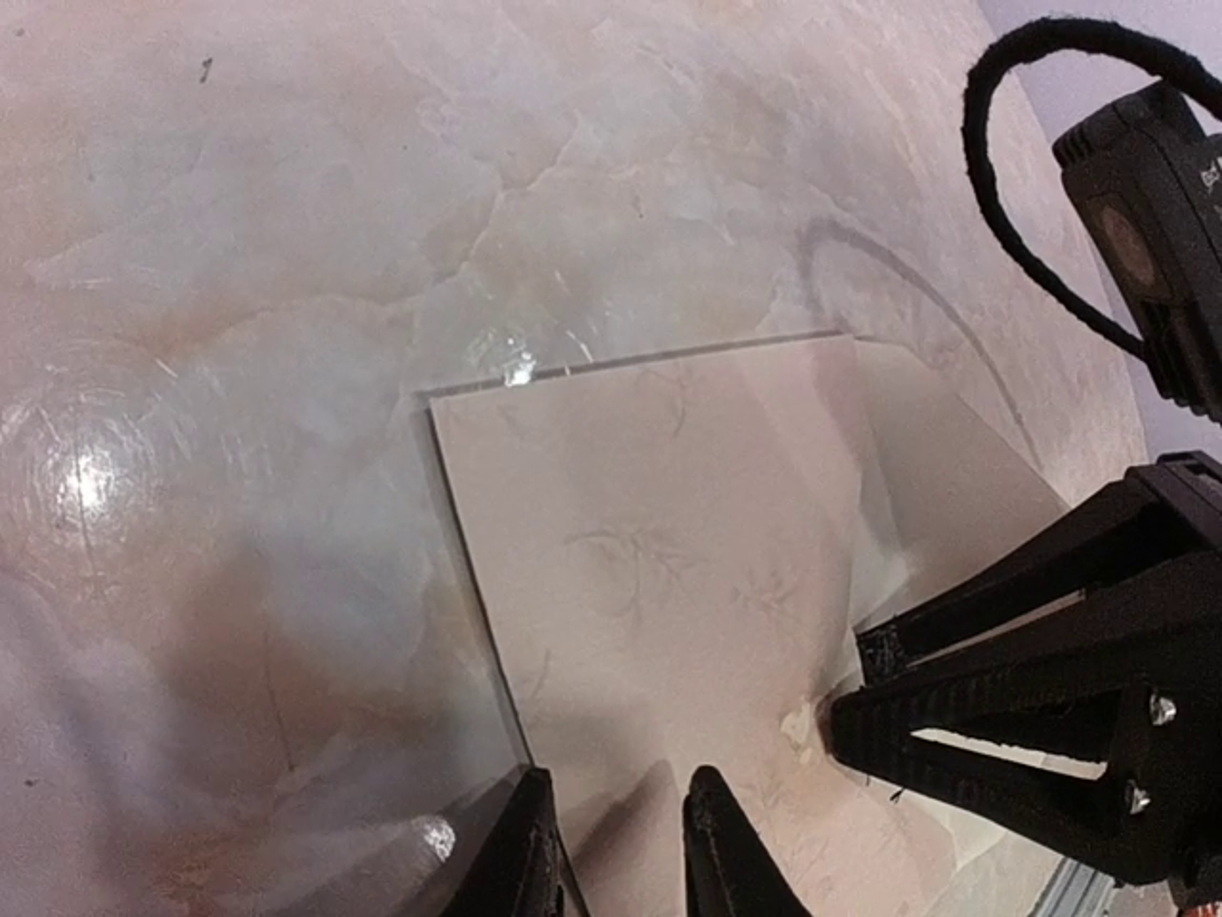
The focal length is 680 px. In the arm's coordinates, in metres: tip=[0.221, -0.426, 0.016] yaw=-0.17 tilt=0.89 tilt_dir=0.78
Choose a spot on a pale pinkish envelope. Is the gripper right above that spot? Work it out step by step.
Pale pinkish envelope: pixel (659, 511)
Spot straight below the gripper: (589, 783)
Gap right in the image ~ 0.015 m
Gap up in the image ~ 0.046 m
Image right, in the arm's axes = (cos(yaw), sin(yaw)) = (cos(-0.17), sin(-0.17)) = (0.986, -0.169)
Image up, in the arm's axes = (-sin(yaw), cos(yaw)) = (0.169, 0.986)
Move = gap right * image right + gap up * image up = 0.015 * (0.986, -0.169) + 0.046 * (0.169, 0.986) = (0.023, 0.043) m
Target = tip + move = (0.221, -0.426) + (0.023, 0.043) = (0.244, -0.383) m
Length of the move = sqrt(0.023**2 + 0.043**2) = 0.049 m
Lined up (within 0.02 m)? 0.049 >= 0.02, so no
